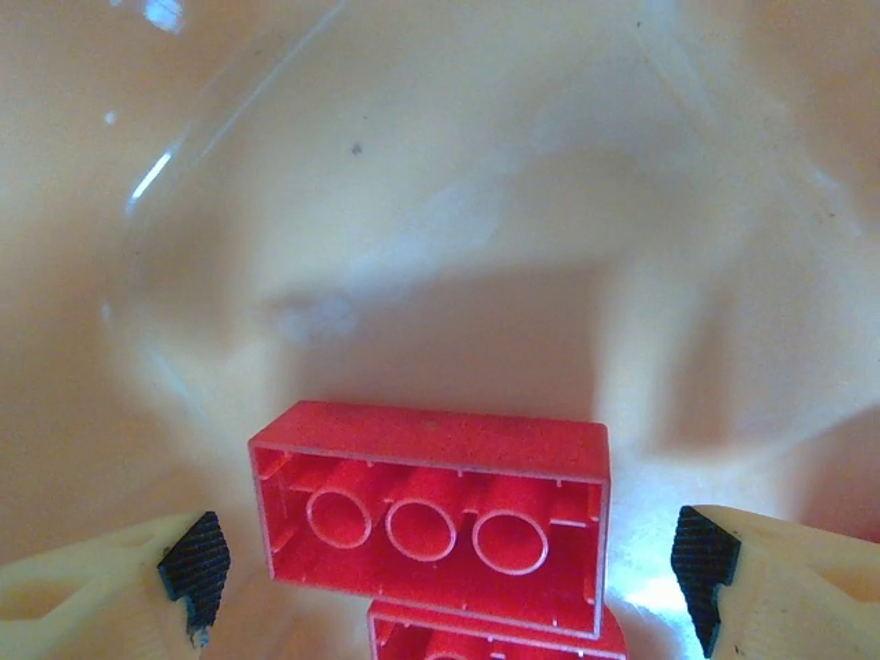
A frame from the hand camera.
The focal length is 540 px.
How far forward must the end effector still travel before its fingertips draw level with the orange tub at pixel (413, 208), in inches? That'd be 1.3 inches.
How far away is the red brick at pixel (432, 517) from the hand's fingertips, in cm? I estimate 0.8 centimeters.
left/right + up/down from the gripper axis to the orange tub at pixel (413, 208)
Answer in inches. Move the gripper 0.3 inches to the left and 1.9 inches up.
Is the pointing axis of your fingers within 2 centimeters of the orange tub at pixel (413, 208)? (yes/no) no
